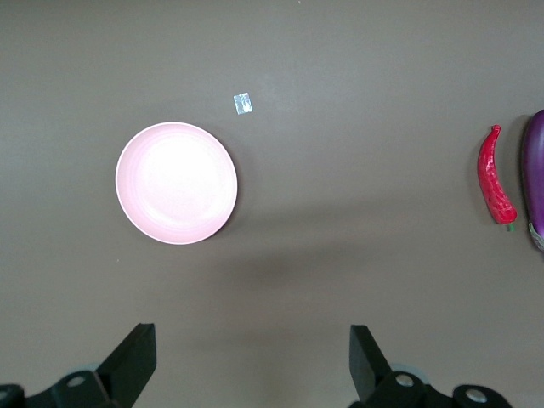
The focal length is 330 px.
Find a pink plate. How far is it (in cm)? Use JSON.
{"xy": [176, 183], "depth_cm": 55.0}
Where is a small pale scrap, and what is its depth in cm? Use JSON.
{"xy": [242, 103], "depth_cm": 52.8}
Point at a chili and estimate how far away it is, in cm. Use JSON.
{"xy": [495, 176], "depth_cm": 51.9}
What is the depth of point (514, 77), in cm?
50.8
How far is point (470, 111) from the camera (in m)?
0.520
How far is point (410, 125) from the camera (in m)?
0.526
